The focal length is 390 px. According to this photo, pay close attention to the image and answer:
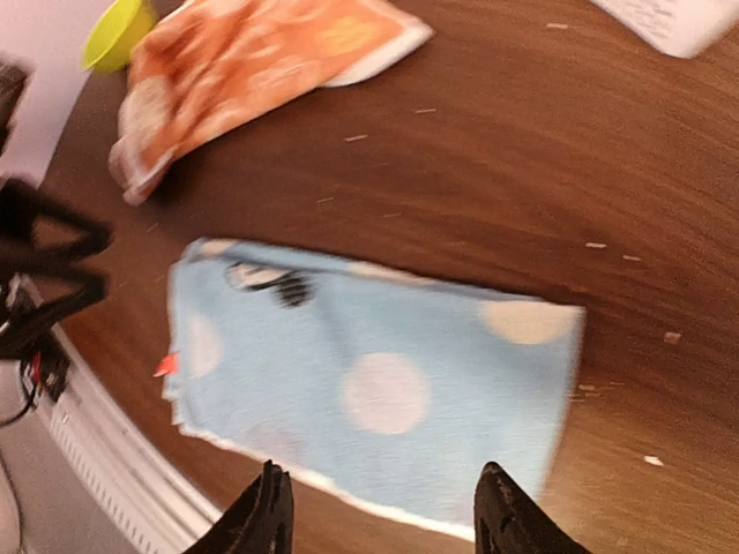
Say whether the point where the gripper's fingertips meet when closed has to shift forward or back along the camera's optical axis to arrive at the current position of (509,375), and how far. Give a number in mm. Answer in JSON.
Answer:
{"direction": "forward", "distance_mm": 90}

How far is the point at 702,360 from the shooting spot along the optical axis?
0.156 metres

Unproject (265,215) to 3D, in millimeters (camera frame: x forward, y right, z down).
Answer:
(260, -76, -41)

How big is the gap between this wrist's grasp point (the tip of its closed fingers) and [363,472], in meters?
0.119

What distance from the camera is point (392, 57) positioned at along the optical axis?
0.758ft

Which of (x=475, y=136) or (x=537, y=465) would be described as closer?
(x=537, y=465)

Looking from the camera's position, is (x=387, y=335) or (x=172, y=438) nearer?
(x=387, y=335)

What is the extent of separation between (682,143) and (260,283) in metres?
0.265

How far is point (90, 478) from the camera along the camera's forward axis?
0.305 metres

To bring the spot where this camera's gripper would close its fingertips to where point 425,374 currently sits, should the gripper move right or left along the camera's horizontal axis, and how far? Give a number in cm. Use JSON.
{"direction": "right", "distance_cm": 2.5}

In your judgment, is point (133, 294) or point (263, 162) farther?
point (133, 294)

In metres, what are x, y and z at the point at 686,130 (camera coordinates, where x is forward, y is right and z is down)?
(0.171, 0.185, -0.085)

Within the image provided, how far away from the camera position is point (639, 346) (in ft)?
0.561

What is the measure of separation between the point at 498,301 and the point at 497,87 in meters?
0.134

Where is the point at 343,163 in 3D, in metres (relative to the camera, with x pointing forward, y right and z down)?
(0.243, -0.020, -0.071)

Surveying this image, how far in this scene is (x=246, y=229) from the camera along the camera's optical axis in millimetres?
264

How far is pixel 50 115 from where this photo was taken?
40.4 cm

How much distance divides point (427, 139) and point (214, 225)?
0.166 meters

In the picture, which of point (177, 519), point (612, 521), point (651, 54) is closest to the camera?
point (612, 521)

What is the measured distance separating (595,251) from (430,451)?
13.9 cm

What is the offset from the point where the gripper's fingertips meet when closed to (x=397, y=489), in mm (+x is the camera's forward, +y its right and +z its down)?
(96, 10, 61)

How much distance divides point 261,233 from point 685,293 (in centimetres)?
26.5

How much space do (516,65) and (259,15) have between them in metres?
0.235

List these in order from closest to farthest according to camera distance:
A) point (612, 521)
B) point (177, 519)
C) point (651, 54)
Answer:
point (612, 521), point (651, 54), point (177, 519)

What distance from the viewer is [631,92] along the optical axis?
185 millimetres

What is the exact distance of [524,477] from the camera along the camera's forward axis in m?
0.176

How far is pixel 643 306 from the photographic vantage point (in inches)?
6.80
